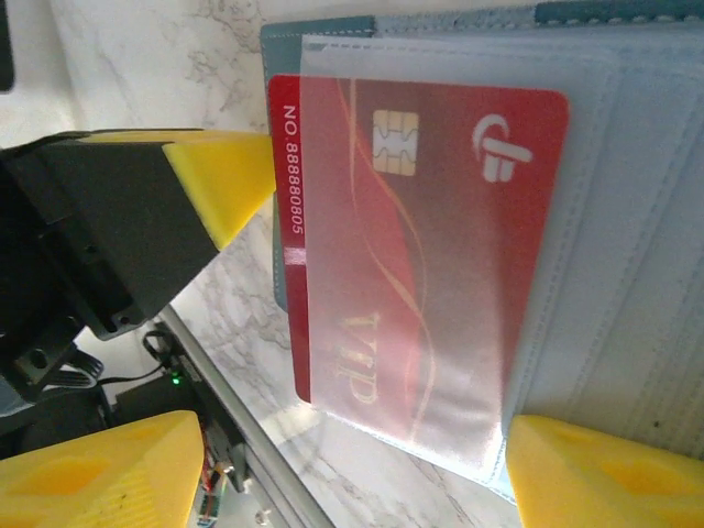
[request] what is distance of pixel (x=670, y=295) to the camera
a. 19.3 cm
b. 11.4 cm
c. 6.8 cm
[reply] c
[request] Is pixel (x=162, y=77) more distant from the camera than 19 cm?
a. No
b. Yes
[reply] b
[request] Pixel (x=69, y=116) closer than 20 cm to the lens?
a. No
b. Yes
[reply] a
